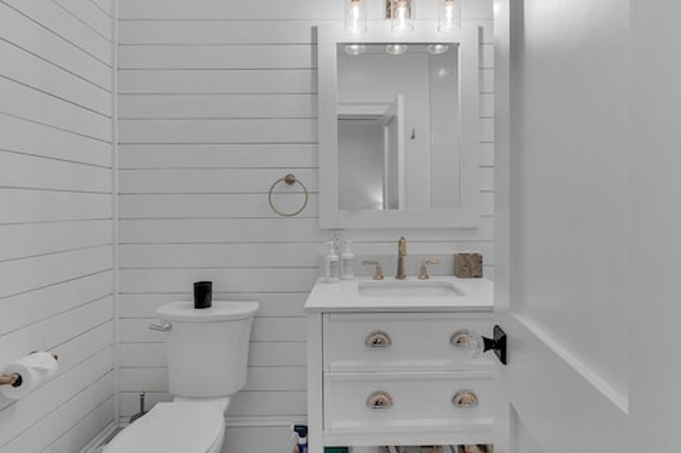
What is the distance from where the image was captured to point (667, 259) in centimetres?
41

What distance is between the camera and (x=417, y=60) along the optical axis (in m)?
2.04

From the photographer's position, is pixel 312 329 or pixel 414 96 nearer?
pixel 312 329

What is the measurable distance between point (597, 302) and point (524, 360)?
267 mm

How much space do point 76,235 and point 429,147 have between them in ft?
4.74

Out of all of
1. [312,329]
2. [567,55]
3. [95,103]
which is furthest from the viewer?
[95,103]

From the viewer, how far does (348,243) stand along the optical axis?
2034mm

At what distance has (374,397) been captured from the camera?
5.17 feet

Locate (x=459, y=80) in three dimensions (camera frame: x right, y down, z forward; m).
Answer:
(0.52, -0.64, 2.05)

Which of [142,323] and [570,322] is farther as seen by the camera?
[142,323]

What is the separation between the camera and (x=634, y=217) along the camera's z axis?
0.46 m

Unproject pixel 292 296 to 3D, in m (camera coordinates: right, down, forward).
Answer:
(-0.21, 0.31, 2.13)

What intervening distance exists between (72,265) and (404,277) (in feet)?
4.23

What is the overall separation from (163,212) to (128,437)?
927 mm

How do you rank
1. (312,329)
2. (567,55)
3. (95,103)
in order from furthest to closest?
(95,103) > (312,329) > (567,55)

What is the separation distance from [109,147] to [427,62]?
1.41 m

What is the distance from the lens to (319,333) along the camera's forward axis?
157 centimetres

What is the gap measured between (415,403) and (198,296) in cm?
96

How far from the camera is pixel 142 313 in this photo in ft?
7.01

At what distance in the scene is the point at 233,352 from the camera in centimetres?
196

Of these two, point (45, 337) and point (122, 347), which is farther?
point (122, 347)

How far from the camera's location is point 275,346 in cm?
214

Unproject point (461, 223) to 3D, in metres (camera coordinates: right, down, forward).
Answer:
(0.53, -0.01, 2.08)
